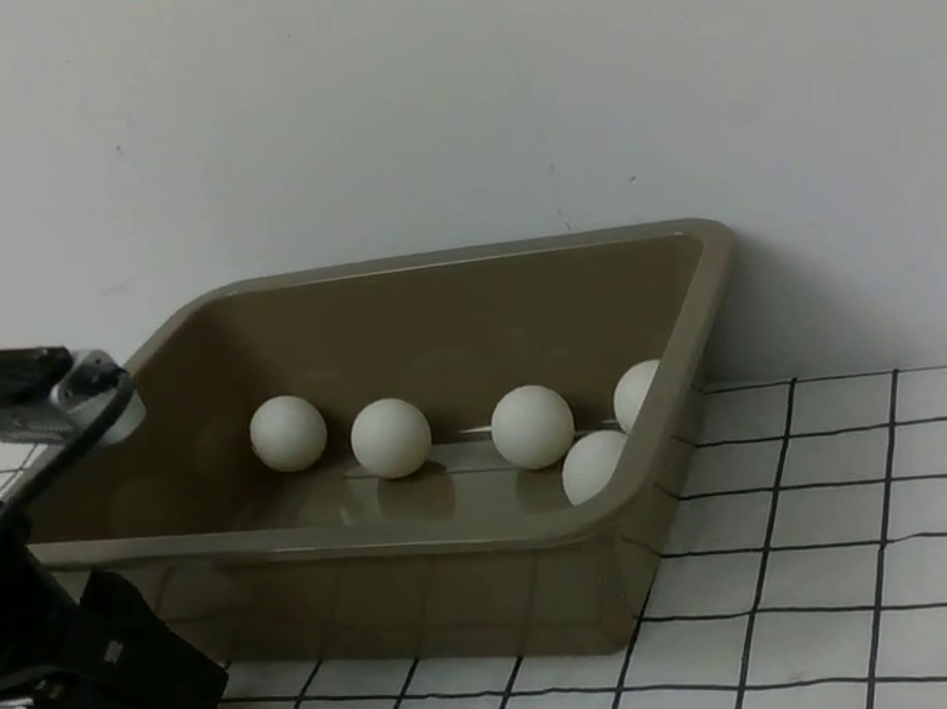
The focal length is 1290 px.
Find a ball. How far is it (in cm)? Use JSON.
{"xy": [534, 425], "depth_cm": 60.7}
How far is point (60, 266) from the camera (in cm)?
73.2
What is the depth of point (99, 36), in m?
0.624
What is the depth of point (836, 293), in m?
0.602
